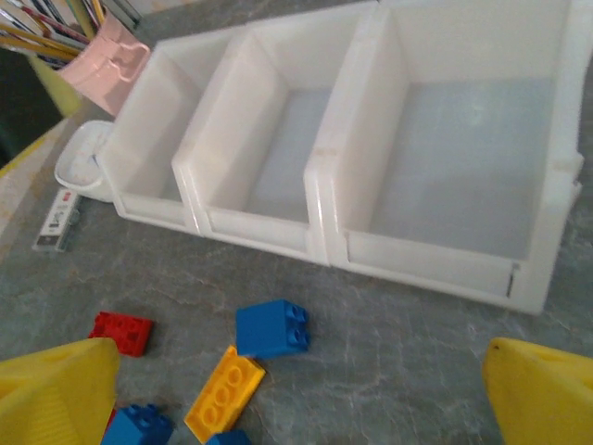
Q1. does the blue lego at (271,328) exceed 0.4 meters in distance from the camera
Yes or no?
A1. no

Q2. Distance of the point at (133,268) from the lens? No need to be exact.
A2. 37 centimeters

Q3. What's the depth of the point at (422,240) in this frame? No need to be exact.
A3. 25 centimeters

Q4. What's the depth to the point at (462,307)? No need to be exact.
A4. 22 centimeters

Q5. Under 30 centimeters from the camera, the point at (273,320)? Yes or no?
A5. yes

